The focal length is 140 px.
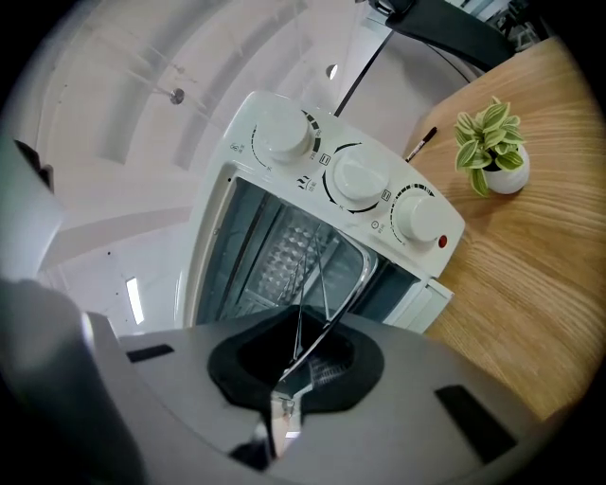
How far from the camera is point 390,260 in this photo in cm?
11.5

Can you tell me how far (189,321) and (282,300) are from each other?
0.962 feet

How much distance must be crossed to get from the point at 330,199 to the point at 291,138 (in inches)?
1.99

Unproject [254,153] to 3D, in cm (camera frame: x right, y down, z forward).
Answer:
(-3.7, -6.3, 9.8)

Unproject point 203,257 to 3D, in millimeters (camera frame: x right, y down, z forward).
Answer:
(-99, 21, 125)

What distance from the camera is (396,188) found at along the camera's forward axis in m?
0.10

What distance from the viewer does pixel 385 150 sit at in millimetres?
93

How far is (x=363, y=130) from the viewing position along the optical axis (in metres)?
0.35

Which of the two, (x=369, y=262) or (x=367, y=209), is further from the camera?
(x=369, y=262)

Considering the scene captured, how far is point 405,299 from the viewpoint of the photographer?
5.13 inches

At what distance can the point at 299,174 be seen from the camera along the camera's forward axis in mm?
100

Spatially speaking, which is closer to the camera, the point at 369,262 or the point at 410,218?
the point at 410,218

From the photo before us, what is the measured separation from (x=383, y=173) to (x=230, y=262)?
0.660 feet

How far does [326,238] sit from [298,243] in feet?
0.24

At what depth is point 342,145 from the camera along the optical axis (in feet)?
0.31

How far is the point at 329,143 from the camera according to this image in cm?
9.4

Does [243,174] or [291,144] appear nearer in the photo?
[291,144]

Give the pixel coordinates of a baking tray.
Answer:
(362,268)
